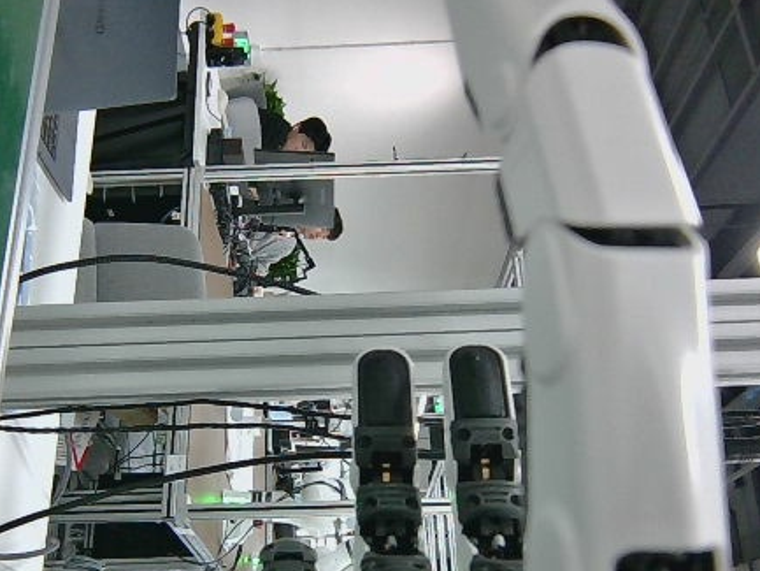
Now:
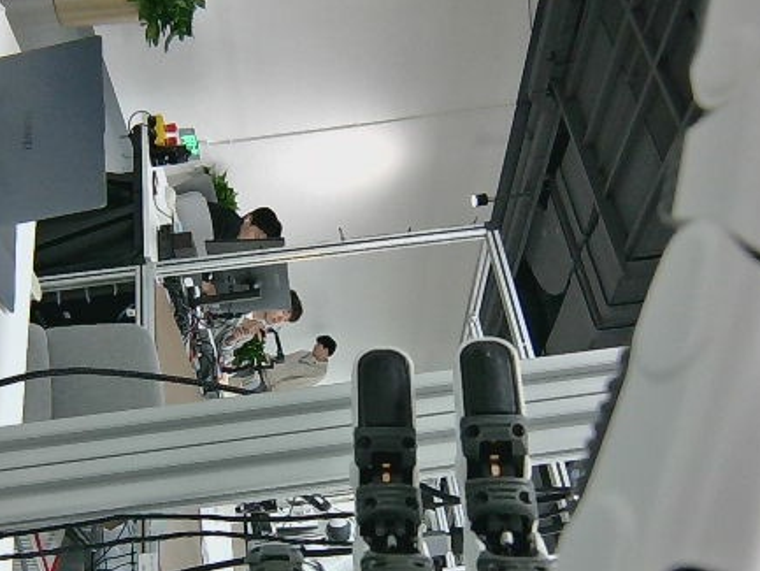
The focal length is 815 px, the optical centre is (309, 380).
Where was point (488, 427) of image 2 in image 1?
moved
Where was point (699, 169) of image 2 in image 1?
moved
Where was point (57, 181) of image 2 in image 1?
[127, 69]
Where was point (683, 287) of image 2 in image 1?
moved
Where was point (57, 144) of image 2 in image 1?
[129, 31]
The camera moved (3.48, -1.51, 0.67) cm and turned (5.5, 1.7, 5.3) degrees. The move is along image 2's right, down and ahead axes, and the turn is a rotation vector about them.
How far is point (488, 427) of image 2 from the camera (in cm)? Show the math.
In image 1: it moved, so can't triangulate
Depth by eye ≈ 22.6 cm
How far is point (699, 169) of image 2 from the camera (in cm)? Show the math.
In image 1: it moved, so can't triangulate
Depth by eye ≈ 9.7 cm
